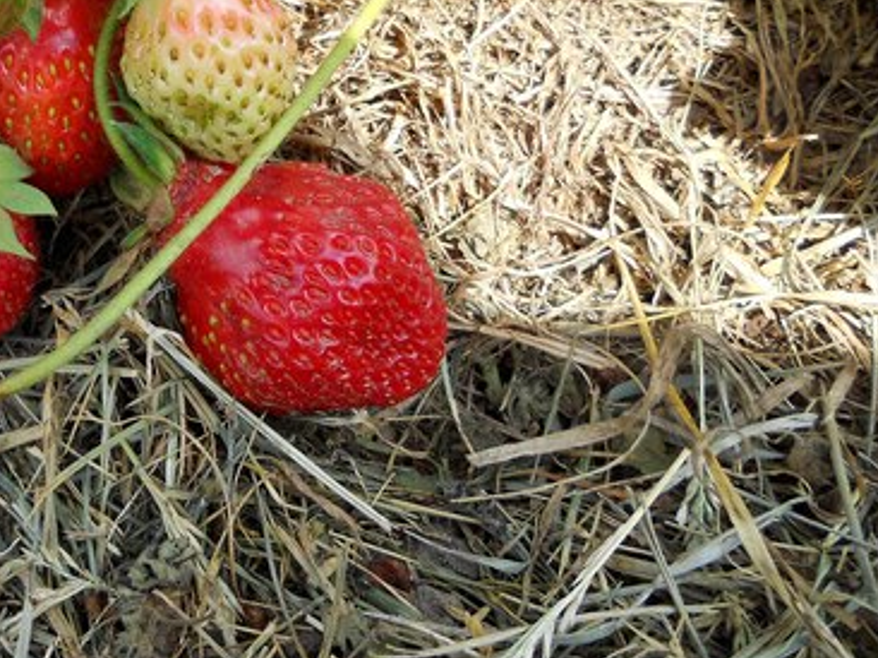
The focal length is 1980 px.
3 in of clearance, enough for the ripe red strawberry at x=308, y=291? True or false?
true
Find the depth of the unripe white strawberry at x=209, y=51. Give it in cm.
roughly 26.1 cm
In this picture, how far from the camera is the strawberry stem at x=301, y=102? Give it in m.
roughly 0.261 m
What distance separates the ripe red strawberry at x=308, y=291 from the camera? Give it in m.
roughly 0.266 m
